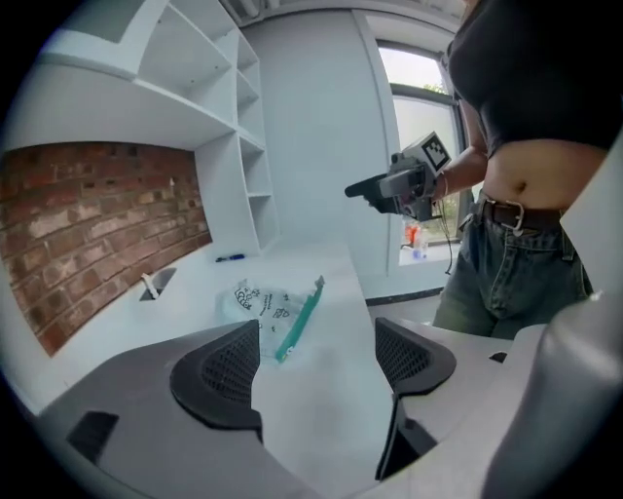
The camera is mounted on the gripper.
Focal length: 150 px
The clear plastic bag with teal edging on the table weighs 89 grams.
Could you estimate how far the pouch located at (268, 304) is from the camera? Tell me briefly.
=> The pouch located at (268, 304) sits 27.0cm from the camera.
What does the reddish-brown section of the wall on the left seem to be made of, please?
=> Brick
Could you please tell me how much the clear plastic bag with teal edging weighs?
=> 89 grams
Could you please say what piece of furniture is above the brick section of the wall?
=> White shelving
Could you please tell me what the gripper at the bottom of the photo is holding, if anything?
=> Nothing
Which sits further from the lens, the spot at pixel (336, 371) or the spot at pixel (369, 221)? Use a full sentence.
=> From the camera's viewpoint, the farther of the spot at pixel (369, 221) and the spot at pixel (336, 371) is the spot at pixel (369, 221).
